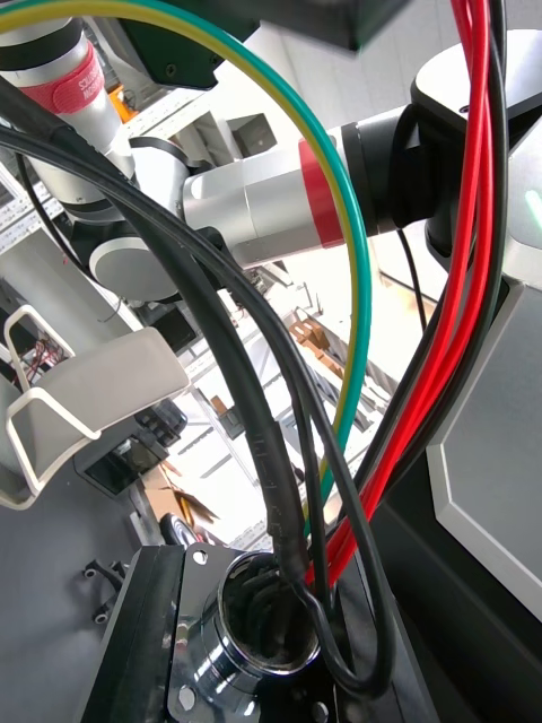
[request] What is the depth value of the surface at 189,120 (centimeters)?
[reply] 156.2 cm.
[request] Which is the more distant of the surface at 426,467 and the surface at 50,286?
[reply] The surface at 50,286.
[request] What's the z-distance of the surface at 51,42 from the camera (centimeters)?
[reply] 24.6 cm.
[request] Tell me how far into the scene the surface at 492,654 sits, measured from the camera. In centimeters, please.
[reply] 14.4 cm.
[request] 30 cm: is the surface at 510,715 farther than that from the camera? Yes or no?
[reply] No.
